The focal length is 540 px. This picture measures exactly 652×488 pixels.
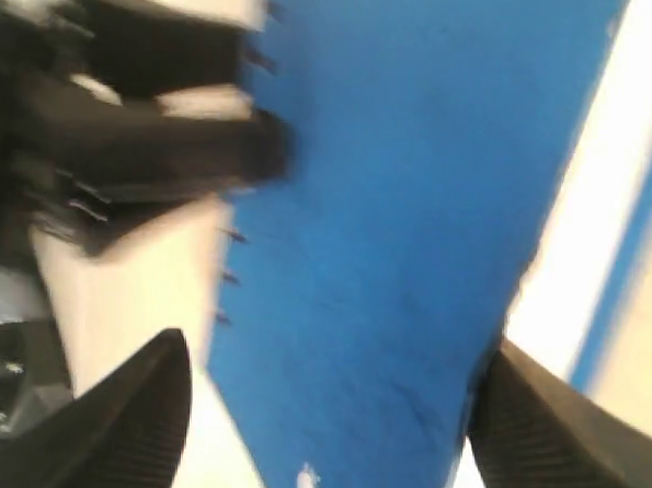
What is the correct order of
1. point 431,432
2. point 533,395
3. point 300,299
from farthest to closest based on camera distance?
point 300,299
point 431,432
point 533,395

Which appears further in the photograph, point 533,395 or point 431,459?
point 431,459

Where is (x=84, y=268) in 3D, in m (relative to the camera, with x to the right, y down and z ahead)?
(-0.197, 0.020, 0.446)

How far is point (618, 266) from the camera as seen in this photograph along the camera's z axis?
0.469 ft

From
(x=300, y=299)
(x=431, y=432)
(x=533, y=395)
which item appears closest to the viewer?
(x=533, y=395)

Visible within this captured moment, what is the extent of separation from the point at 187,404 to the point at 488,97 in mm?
86

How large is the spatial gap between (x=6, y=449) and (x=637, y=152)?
0.147 meters

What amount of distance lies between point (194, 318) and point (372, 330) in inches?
8.21

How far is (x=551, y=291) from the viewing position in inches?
6.15

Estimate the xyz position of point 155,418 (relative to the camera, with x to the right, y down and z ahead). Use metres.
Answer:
(-0.030, 0.031, 0.097)

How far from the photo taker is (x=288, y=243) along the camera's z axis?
0.144 metres

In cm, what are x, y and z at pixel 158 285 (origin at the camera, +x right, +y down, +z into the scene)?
(-10.7, 2.6, 34.6)

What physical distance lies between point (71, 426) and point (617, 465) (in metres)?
0.074

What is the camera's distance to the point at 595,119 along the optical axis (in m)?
0.145

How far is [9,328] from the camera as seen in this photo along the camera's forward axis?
1.576 ft

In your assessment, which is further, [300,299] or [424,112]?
[300,299]

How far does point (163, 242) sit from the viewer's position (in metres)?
0.341

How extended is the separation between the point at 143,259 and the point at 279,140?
0.254 m

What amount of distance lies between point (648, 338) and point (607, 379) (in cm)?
1.6

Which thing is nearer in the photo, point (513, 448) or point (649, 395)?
point (513, 448)

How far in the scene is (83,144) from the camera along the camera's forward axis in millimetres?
122

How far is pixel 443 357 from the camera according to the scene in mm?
109

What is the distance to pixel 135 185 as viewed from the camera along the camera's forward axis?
0.419 feet
